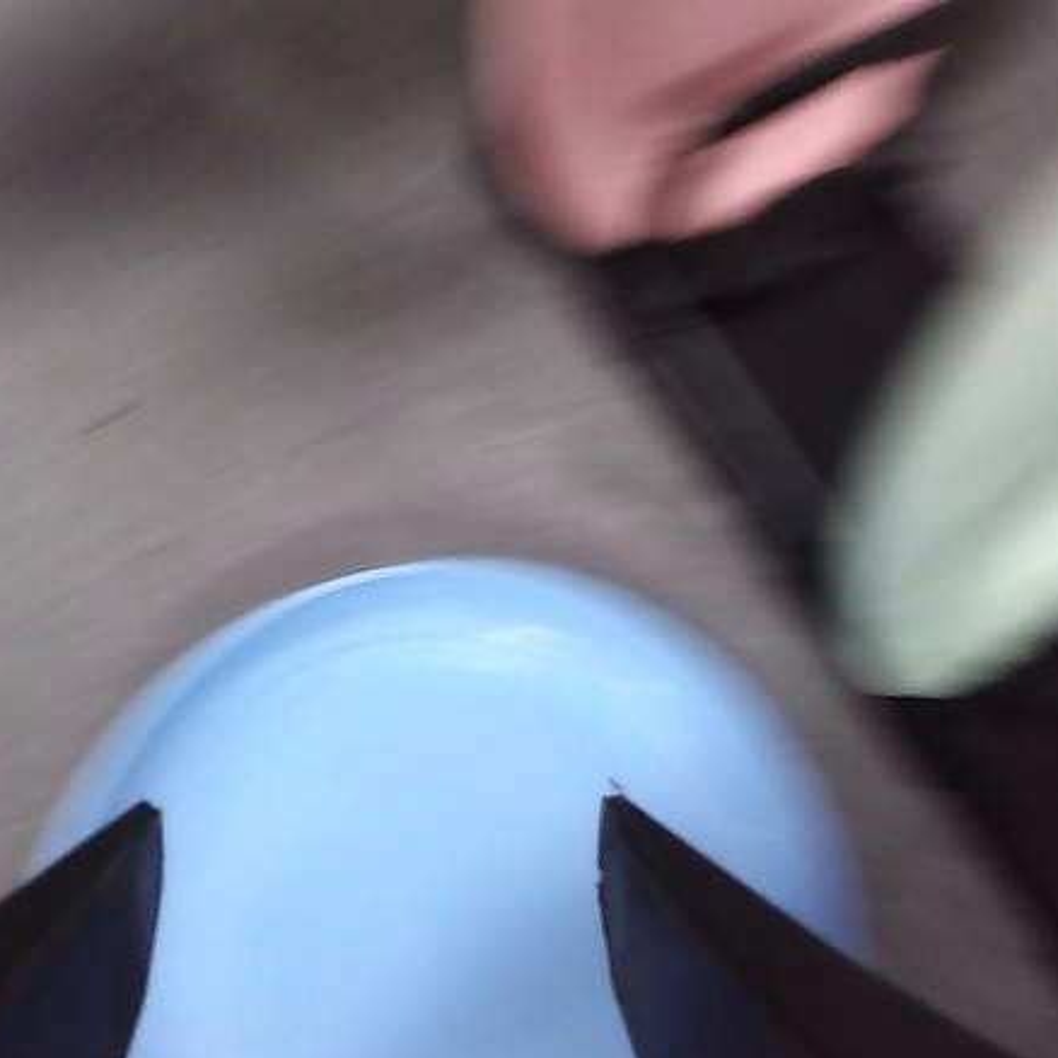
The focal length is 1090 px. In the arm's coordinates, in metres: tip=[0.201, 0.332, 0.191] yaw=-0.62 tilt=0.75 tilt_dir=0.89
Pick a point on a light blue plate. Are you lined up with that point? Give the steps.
Light blue plate: pixel (378, 762)
Spot straight below the gripper: (334, 932)
Gap right in the picture ≈ 0.010 m
Gap up in the picture ≈ 0.043 m
Picture right, in the arm's axes = (cos(yaw), sin(yaw)) = (cos(-0.62), sin(-0.62)) = (0.814, -0.581)
Picture up, in the arm's axes = (-sin(yaw), cos(yaw)) = (0.581, 0.814)
Move = gap right × picture right + gap up × picture up = 0.010 × (0.814, -0.581) + 0.043 × (0.581, 0.814) = (0.033, 0.029) m
Target = tip + move = (0.201, 0.332) + (0.033, 0.029) = (0.234, 0.361) m
Distance to move = √(0.033² + 0.029²) = 0.044 m
Lined up (within 0.02 m)? 0.044 ≥ 0.02, so no
